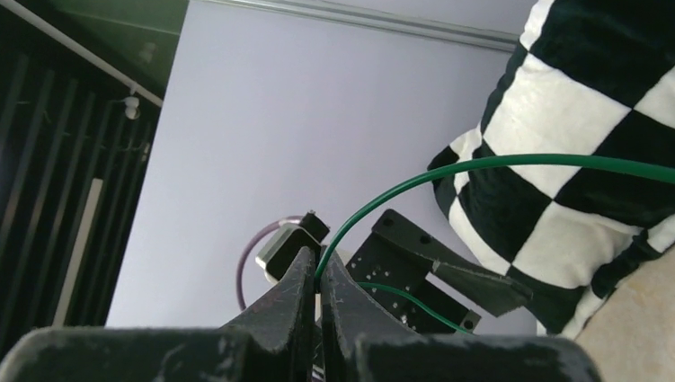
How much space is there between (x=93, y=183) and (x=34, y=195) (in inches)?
14.35

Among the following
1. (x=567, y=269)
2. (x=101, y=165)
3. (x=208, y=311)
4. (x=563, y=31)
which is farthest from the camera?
(x=101, y=165)

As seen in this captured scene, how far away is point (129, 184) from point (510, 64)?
7.999 feet

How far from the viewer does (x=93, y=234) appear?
2335 mm

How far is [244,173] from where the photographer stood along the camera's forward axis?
2.895 feet

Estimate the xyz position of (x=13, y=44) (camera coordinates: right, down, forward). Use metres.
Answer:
(-1.361, -0.616, 1.602)

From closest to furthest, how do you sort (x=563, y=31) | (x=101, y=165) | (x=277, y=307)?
(x=277, y=307) → (x=563, y=31) → (x=101, y=165)

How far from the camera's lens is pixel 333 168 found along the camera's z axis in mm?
872

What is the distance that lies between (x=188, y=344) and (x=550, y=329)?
80.9cm

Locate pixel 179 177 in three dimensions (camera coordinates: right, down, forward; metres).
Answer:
(-0.366, -0.031, 0.890)

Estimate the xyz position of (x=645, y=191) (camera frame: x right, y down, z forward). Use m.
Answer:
(0.384, 0.000, 0.486)

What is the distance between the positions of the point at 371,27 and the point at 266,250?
2.433 feet

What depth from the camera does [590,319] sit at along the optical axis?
647 millimetres

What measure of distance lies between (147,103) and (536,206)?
243.7 centimetres

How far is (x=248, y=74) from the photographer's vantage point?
900 millimetres

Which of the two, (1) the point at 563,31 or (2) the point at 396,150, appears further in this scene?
(2) the point at 396,150

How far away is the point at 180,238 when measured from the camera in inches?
34.57

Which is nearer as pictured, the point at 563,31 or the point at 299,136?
the point at 563,31

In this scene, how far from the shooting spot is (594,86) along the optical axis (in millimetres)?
466

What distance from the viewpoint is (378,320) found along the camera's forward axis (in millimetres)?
81

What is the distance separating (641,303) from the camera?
0.546m

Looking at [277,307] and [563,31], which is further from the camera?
[563,31]

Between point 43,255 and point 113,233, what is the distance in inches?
17.33
